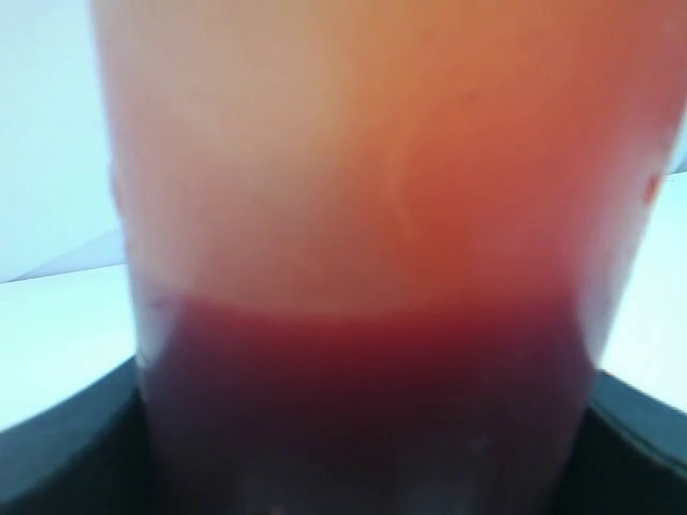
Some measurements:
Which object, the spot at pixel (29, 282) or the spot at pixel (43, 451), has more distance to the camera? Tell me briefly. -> The spot at pixel (29, 282) is deeper.
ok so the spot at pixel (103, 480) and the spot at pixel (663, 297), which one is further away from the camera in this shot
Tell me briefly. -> The spot at pixel (663, 297) is further away.
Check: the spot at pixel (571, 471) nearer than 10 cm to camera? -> Yes
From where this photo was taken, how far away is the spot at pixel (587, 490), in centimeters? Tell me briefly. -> Depth: 7.9 cm.
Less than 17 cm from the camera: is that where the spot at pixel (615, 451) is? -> Yes
